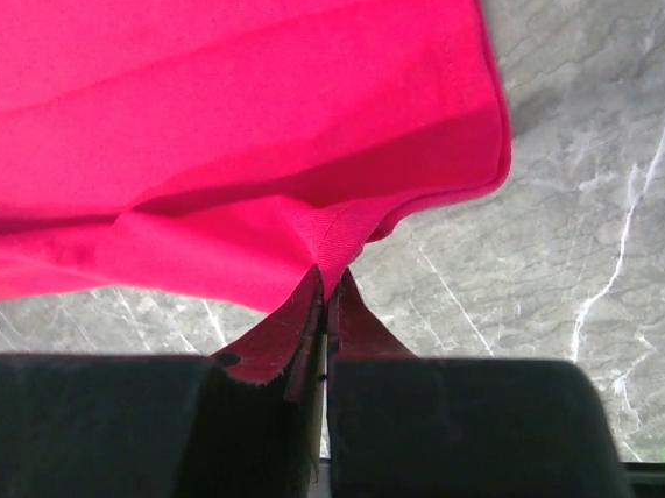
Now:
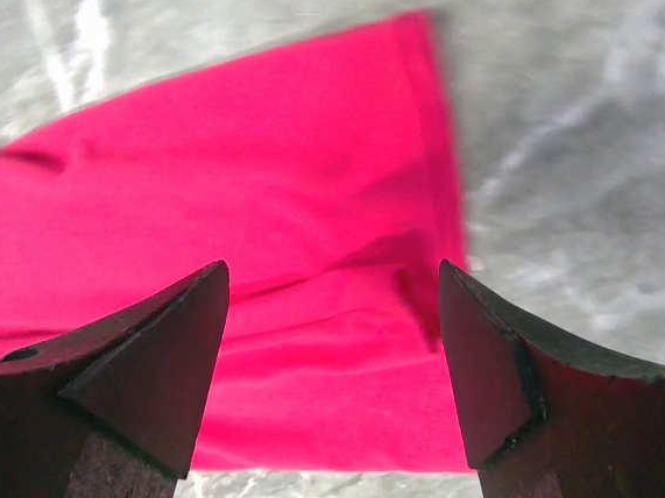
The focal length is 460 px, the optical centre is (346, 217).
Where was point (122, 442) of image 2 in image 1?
on the gripper
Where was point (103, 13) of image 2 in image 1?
out of view
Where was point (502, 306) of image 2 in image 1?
on the gripper
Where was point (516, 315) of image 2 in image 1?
on the gripper
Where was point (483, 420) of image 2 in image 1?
on the gripper
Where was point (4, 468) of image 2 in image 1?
on the gripper
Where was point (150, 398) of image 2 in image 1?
on the gripper
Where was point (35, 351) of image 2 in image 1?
on the gripper
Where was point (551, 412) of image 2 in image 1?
on the gripper
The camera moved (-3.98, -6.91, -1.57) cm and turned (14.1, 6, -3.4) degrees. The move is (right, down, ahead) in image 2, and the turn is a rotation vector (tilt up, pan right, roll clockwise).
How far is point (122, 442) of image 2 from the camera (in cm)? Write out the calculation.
Same point in image 1: it moves with the camera, so can't triangulate
Depth by eye ≈ 8.0 cm
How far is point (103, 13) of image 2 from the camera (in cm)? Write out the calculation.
Same point in image 1: out of view, so can't triangulate
Depth by eye ≈ 18.7 cm
